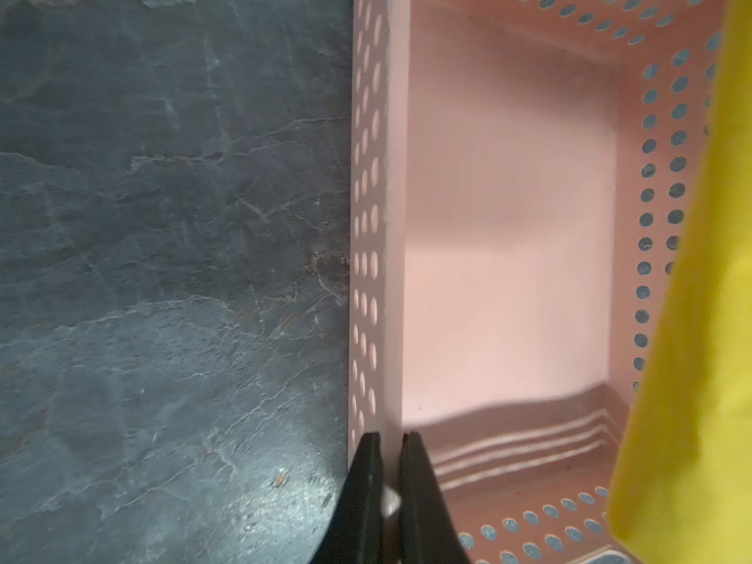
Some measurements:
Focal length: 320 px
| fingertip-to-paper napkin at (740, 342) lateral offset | Right: 68 millimetres |
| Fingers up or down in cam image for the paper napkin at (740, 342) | Up |
